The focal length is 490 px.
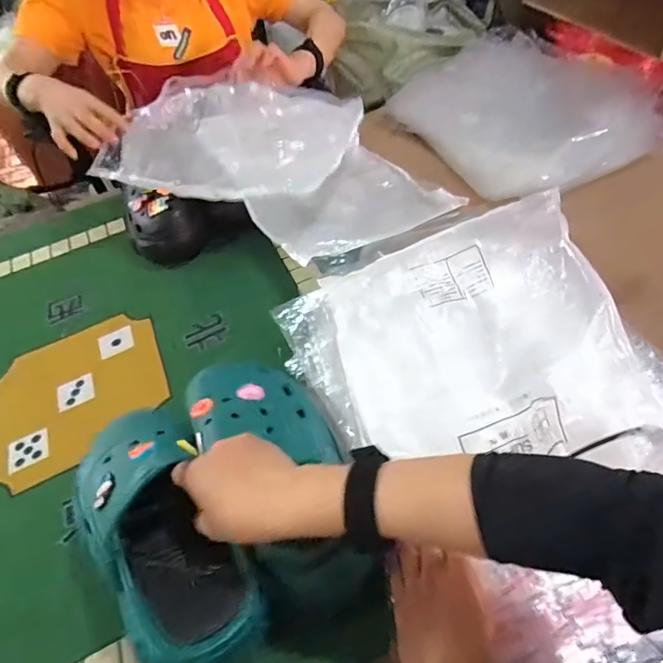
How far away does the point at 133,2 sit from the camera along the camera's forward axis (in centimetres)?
85.5

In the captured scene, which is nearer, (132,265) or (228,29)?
(132,265)

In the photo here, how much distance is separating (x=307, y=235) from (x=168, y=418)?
1.066 ft

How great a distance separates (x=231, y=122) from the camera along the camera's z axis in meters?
0.77

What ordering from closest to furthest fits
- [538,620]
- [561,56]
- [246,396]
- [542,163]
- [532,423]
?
[538,620], [532,423], [246,396], [542,163], [561,56]

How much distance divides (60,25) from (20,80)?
0.14 meters

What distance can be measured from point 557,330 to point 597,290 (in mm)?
54

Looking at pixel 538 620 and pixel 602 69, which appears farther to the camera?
pixel 602 69

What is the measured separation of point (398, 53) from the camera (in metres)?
0.94

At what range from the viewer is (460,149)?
2.665 ft

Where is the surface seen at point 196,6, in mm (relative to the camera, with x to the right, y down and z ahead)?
(-230, -567, 875)

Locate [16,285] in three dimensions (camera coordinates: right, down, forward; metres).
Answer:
(-0.474, -0.072, 0.826)

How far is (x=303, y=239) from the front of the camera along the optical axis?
0.72 metres

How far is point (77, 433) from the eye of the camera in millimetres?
633

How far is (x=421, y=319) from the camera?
0.52 meters

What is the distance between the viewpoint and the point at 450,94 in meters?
0.85

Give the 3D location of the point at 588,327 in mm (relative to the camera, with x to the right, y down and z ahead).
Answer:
(242, -3, 431)

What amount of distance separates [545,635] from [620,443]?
0.552 feet

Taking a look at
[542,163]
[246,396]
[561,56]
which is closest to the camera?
[246,396]

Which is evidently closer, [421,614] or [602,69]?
[421,614]

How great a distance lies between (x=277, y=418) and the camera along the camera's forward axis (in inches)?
19.53

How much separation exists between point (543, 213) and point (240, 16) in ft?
2.48

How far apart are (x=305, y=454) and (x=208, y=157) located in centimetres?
49.7
